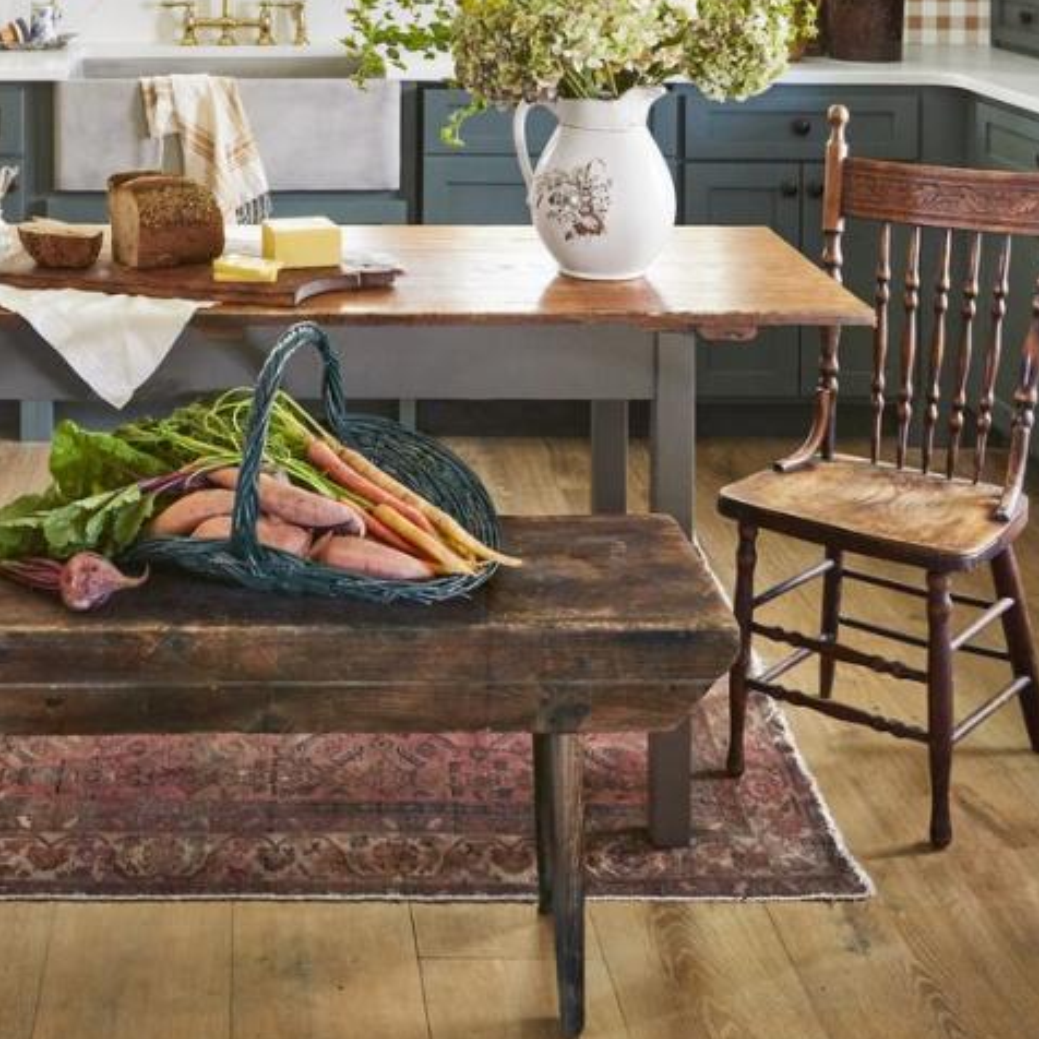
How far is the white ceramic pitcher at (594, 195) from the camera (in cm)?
365.6
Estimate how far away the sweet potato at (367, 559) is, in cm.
288.1
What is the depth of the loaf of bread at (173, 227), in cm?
375.2
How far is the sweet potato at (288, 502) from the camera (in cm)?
290.0
